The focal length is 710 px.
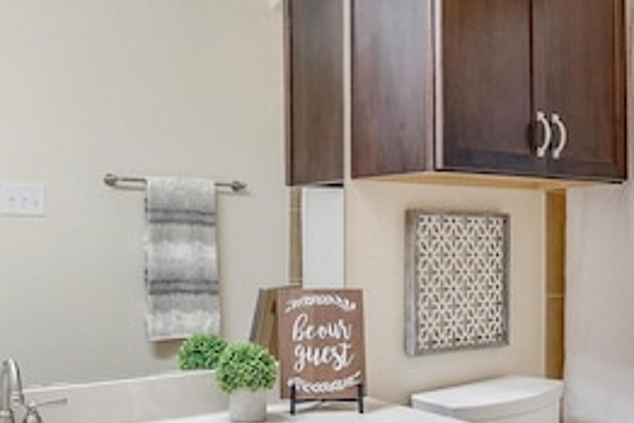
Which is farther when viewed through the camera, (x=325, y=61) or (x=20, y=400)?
(x=325, y=61)

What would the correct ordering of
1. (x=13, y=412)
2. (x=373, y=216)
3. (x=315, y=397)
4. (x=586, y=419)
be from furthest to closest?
(x=586, y=419) → (x=373, y=216) → (x=315, y=397) → (x=13, y=412)

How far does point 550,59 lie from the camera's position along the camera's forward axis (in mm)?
1828

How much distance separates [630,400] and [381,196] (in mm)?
1034

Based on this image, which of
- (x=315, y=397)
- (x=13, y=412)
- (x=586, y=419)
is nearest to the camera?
(x=13, y=412)

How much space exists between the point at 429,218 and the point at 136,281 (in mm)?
829

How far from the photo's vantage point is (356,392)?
160 centimetres

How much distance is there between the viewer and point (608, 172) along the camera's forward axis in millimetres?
1992

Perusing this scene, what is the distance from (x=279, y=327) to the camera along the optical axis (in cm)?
156

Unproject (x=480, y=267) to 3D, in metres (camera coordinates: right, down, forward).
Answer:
(0.48, 0.17, 2.10)

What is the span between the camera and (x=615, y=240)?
2214mm

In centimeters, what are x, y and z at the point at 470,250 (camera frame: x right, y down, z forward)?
(44, 12, 207)

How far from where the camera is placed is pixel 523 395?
6.26 ft

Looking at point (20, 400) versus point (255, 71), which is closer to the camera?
point (20, 400)

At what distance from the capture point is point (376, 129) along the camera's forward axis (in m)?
1.74

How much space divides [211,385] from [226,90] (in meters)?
0.68

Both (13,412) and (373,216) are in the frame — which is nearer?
(13,412)

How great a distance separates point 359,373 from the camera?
1604 millimetres

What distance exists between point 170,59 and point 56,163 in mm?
358

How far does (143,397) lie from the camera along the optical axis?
4.92 ft

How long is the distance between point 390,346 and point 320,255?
0.32 metres

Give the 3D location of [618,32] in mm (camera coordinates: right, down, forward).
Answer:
(831, -489, 2023)

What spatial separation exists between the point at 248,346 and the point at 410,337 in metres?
0.57
